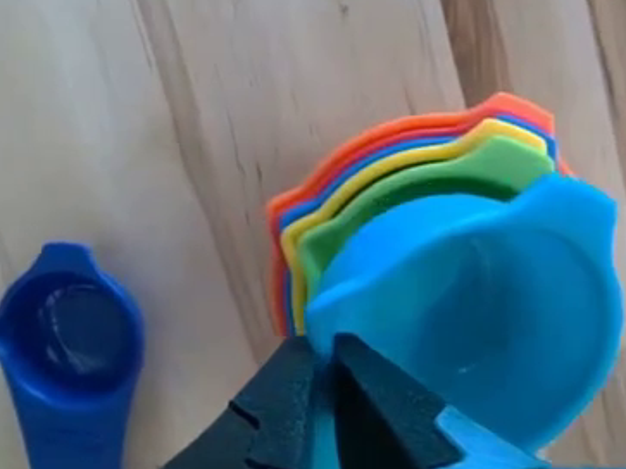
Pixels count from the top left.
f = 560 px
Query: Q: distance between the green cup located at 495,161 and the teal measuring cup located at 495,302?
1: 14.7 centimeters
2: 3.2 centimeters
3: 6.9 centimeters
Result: 2
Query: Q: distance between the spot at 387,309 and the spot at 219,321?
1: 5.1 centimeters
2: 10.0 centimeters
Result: 2
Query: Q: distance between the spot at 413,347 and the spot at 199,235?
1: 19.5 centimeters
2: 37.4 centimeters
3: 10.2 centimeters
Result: 3
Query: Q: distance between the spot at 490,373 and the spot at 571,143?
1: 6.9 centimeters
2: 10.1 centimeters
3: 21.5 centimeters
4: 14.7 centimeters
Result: 2
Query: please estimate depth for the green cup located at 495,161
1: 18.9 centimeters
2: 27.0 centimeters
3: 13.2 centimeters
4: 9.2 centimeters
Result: 3
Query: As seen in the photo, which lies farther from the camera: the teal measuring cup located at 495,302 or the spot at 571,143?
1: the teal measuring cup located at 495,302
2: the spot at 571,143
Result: 2
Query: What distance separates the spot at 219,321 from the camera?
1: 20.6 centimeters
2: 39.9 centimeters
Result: 1
